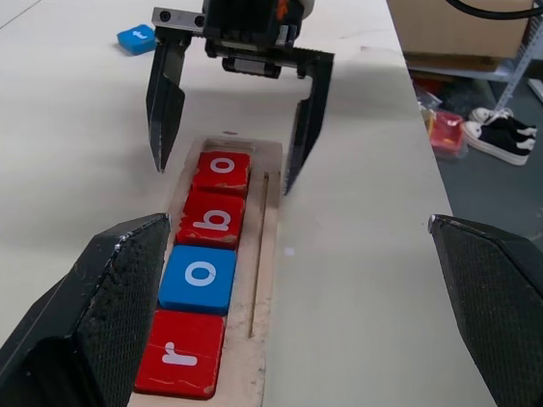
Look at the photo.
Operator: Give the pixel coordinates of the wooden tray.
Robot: (264, 257)
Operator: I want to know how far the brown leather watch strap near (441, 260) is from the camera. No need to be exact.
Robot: I can't tell, because I don't see any brown leather watch strap.
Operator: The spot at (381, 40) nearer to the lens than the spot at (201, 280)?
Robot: No.
